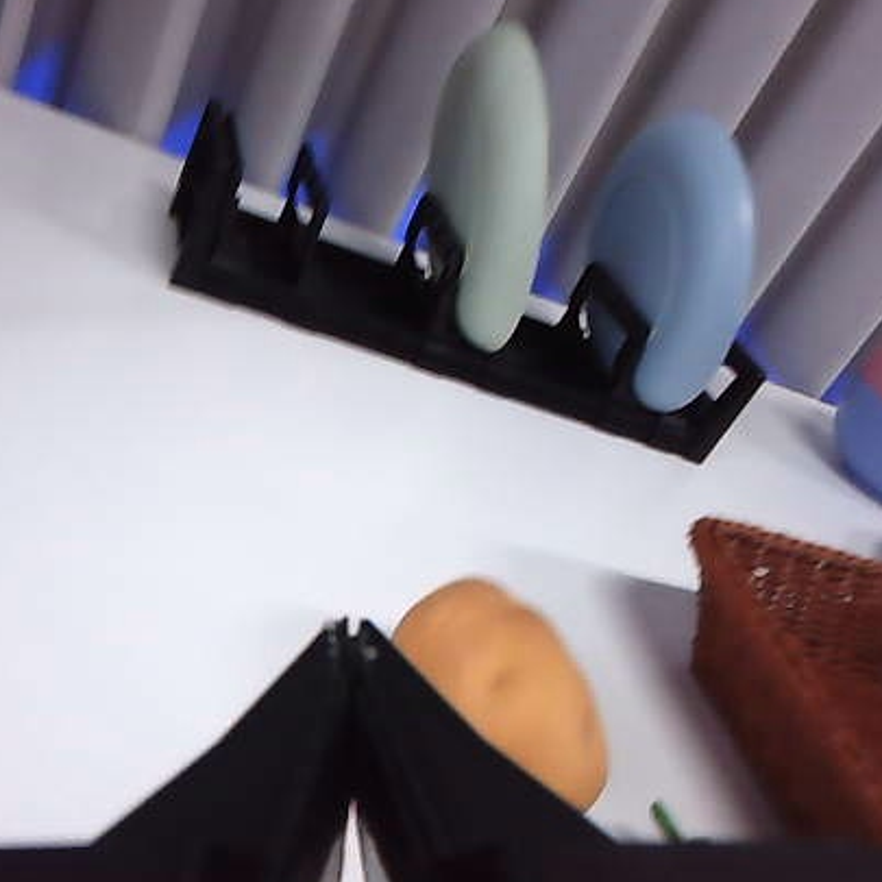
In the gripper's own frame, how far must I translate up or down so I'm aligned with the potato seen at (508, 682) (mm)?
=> Shift 108 millimetres down.
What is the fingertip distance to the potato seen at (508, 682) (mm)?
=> Estimated at 197 millimetres.
